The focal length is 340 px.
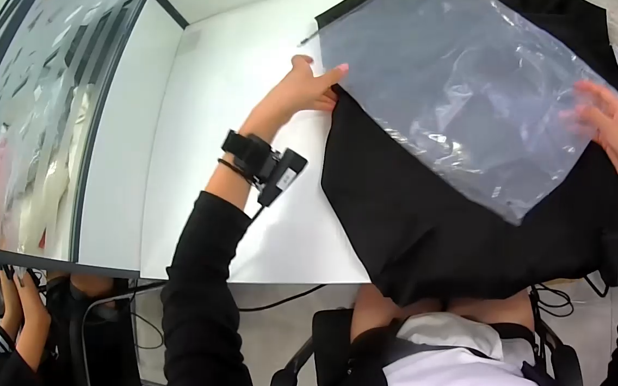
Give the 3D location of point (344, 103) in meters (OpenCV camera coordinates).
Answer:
(0.042, -0.115, 0.416)

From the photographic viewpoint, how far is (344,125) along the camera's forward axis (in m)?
0.410

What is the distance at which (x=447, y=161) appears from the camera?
0.344 m

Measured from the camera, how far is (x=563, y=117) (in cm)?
29.6

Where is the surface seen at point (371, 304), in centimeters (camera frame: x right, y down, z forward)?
(11.0, 20.3, 57.7)

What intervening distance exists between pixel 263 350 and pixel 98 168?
0.858 metres

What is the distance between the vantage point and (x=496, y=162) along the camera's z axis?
1.050 feet

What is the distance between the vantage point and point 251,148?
13.01 inches

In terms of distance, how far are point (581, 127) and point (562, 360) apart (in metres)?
0.354

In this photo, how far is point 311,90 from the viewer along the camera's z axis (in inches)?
14.64

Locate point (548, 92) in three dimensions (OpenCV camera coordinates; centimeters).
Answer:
(27.7, -12.7, 31.2)

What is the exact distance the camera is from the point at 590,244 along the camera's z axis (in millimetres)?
279

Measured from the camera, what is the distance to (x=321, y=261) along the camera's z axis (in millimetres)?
386

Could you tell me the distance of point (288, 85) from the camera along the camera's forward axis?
0.362 m
